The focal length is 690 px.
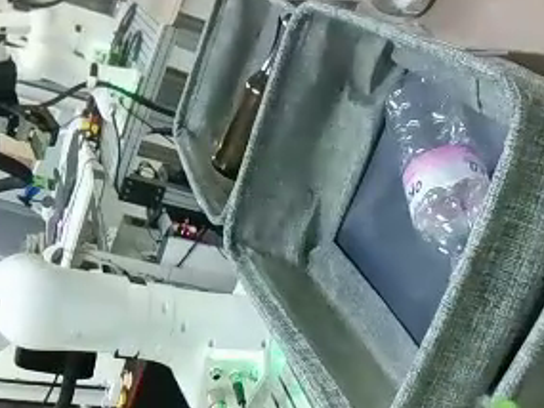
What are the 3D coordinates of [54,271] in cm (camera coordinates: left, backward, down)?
(27.8, -85.3, 8.5)

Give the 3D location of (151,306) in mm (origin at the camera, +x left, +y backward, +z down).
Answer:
(161, -912, 136)

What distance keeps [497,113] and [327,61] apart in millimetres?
174

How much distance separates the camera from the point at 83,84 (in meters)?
2.263

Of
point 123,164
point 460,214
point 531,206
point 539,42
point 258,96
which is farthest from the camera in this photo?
point 123,164

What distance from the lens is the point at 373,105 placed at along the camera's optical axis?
557mm

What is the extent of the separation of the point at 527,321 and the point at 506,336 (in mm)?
13

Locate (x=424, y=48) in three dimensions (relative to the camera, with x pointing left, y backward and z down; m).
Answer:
(-0.081, -0.357, -0.083)

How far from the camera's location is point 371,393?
0.424m

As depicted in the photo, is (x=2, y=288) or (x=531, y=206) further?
(x=2, y=288)

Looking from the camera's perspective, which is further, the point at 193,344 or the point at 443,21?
the point at 193,344

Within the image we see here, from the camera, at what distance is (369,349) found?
1.614 ft

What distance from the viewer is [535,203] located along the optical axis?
307mm

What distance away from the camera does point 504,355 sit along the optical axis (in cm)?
33.4

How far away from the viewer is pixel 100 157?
239.4cm

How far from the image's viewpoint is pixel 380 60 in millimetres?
548

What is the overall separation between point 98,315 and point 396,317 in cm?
49.7

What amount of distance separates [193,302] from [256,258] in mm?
403

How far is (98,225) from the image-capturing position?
2503mm

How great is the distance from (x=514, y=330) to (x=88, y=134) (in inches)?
92.48

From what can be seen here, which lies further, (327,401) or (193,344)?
(193,344)

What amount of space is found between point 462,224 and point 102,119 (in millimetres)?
2153

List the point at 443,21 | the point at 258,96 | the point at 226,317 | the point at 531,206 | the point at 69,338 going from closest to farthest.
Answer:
the point at 531,206 < the point at 443,21 < the point at 258,96 < the point at 69,338 < the point at 226,317
